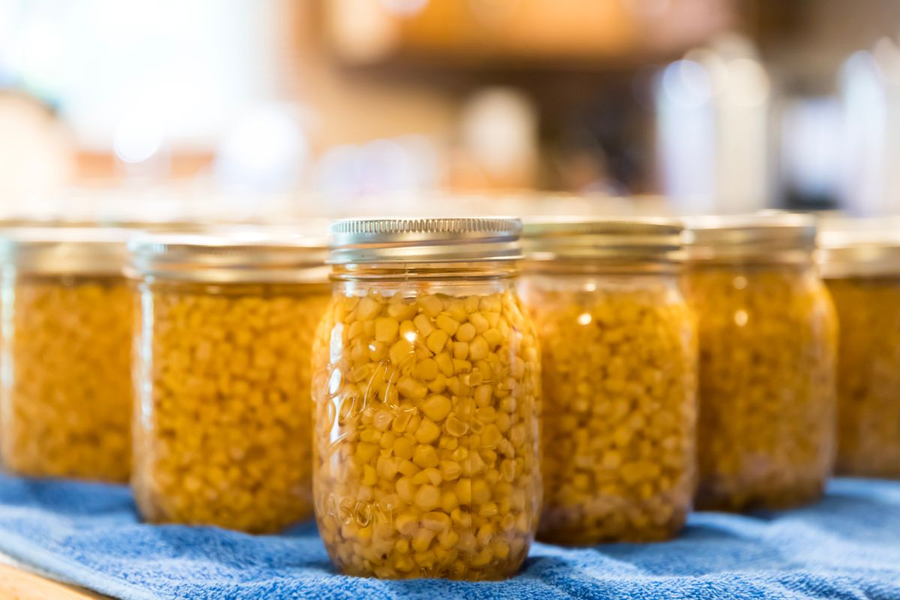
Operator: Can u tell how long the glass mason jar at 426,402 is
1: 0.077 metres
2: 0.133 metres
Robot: 2
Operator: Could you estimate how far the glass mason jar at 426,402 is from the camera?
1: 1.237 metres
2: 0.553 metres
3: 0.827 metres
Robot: 2
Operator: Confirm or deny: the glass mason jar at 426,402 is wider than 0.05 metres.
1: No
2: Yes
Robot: 2
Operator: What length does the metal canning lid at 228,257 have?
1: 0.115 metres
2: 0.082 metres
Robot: 2
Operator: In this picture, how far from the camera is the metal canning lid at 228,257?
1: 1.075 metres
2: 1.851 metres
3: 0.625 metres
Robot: 3
